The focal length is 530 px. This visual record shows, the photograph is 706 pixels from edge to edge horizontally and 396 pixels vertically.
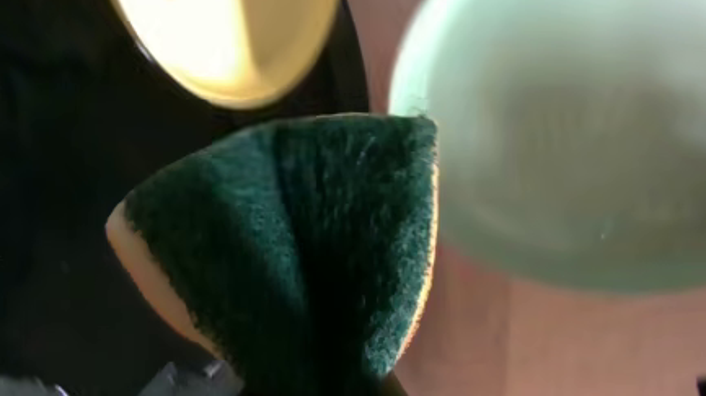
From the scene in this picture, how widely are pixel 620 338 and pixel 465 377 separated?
33.2cm

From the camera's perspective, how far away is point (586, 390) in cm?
94.9

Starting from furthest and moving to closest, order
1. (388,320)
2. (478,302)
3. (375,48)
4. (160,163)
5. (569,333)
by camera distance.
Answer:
1. (569,333)
2. (478,302)
3. (375,48)
4. (160,163)
5. (388,320)

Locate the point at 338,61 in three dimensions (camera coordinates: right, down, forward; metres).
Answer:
(-0.012, -0.106, 0.409)

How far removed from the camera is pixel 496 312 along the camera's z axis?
928mm

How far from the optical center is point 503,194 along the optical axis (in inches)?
10.22

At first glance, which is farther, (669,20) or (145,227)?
(669,20)

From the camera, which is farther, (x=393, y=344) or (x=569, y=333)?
(x=569, y=333)

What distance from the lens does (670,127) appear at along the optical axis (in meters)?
0.24

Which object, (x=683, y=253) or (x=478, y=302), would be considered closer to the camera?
(x=683, y=253)

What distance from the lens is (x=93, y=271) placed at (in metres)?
0.24

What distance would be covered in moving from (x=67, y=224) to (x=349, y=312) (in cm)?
19.6

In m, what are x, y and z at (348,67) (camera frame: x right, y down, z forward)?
(-0.004, -0.103, 0.416)

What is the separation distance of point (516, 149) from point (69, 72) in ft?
0.68

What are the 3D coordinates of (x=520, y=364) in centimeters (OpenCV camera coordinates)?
(30.6, 30.5, 99.7)

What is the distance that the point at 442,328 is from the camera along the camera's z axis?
680 millimetres

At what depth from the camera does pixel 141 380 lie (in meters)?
0.27

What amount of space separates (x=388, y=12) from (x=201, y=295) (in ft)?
1.60

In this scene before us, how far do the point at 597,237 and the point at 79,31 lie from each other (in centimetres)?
25.8

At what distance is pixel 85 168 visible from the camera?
9.18 inches

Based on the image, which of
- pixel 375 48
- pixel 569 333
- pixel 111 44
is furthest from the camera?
pixel 569 333

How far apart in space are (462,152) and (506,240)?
0.161 feet

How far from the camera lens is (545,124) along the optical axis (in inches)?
9.84
